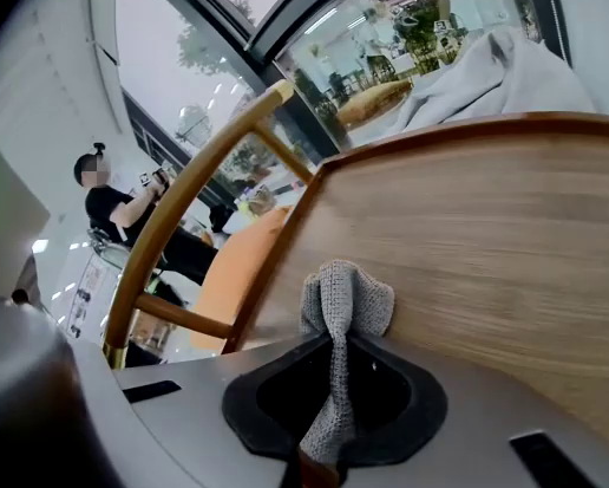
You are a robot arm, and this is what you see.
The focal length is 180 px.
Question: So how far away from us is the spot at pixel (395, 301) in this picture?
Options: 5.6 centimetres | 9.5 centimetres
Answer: 9.5 centimetres

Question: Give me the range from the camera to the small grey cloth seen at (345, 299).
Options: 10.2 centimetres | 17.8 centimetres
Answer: 10.2 centimetres

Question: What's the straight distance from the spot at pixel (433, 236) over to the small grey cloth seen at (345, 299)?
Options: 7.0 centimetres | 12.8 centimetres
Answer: 7.0 centimetres

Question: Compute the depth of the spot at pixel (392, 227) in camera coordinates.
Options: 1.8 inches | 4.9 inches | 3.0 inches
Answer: 4.9 inches

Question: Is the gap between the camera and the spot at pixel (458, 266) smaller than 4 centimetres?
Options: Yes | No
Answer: No

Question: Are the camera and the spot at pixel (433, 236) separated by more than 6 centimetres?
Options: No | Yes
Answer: Yes

